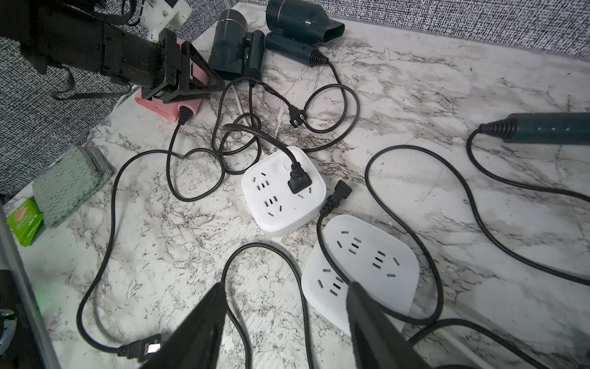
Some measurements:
Is the black plug at column 300, row 181 still farther away than 0.3 m along the line the tool tip is pointing?
no
I need the approach-axis distance from the fingertips to the white socket block at column 281, row 210.
around 0.147 m
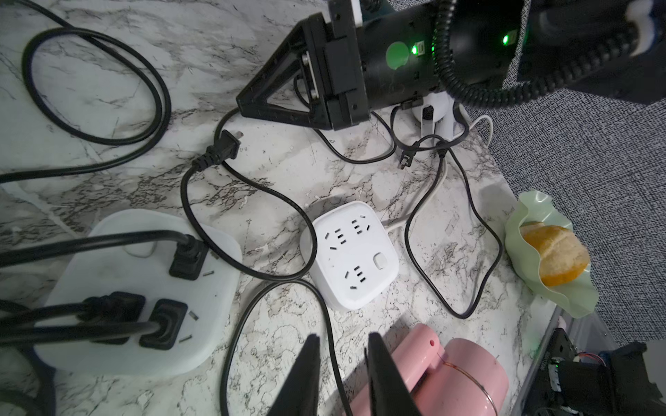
Is the black plug at column 223, row 150 still farther away than 0.07 m along the line the tool tip is pointing?
yes
I need the approach-axis distance from the fingertips to the pink blow dryer.
around 0.063 m
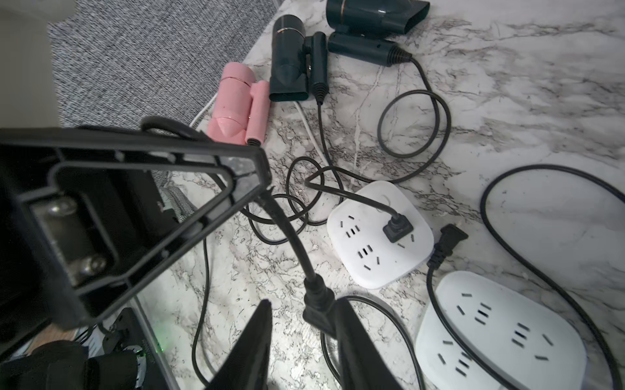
Is the white socket block at column 376, row 260 still farther away than 0.067 m along the line the tool tip is pointing?
yes
I need the approach-axis distance from the fingertips to the black plug at column 452, row 236.
around 0.117 m
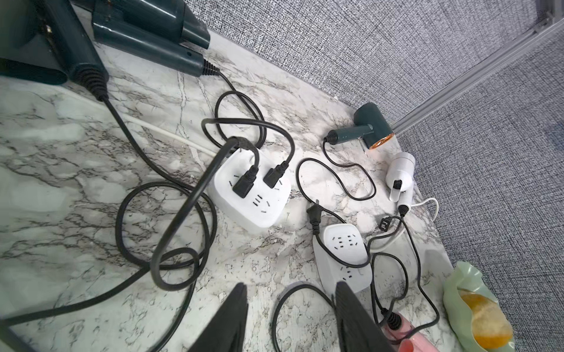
Is the white socket block at column 255, row 211 still farther away than 0.3 m along the line the tool tip is pointing?
no
I need the approach-axis distance from the fingertips to the black plug at column 243, row 185.
around 0.143 m
